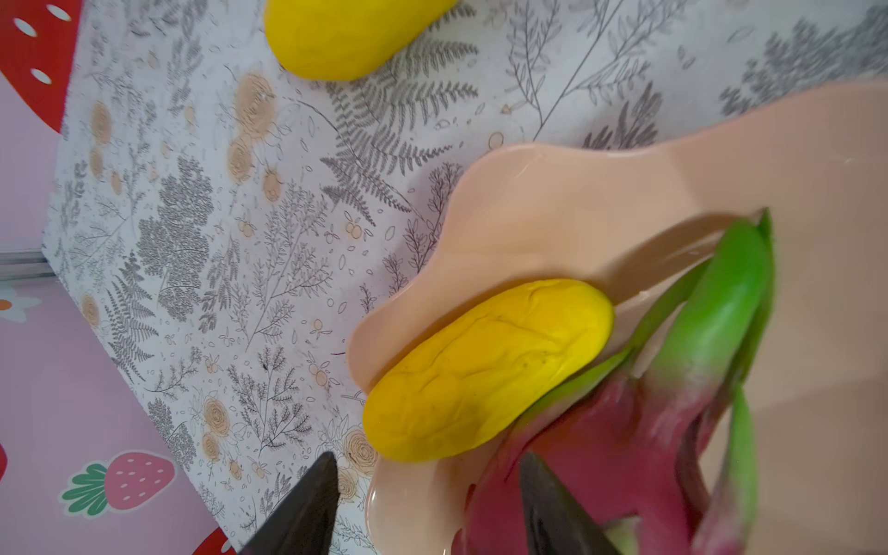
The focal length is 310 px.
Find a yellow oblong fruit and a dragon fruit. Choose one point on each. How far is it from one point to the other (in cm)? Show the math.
Yellow oblong fruit: pixel (458, 390), depth ≈ 13.1 cm
Dragon fruit: pixel (618, 430), depth ≈ 11.4 cm
Difference across the image ≈ 5.8 cm
Depth difference = 13.1 - 11.4 = 1.7 cm
Total distance = sqrt(difference across the image^2 + depth difference^2) = sqrt(5.8^2 + 1.7^2) = 6.0 cm
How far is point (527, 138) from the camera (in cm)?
16.0
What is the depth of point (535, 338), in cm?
12.5
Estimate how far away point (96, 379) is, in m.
0.43
